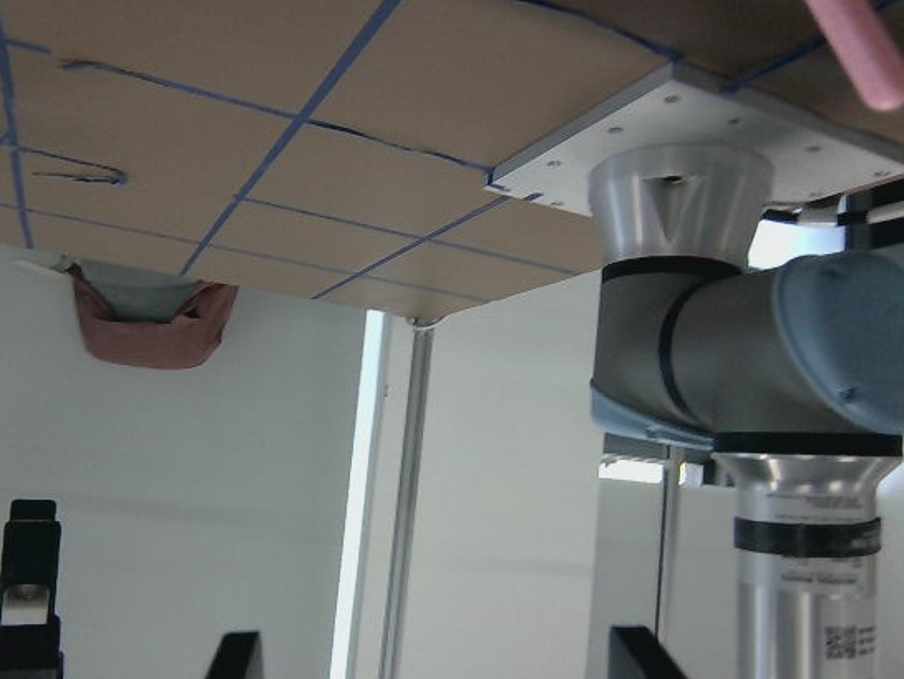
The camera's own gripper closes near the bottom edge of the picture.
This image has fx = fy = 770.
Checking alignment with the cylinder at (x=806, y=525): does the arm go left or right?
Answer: right
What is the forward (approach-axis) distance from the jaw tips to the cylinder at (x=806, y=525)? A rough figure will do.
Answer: 33 centimetres
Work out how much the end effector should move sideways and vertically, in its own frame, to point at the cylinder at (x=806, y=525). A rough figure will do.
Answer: right 26 centimetres, then down 7 centimetres
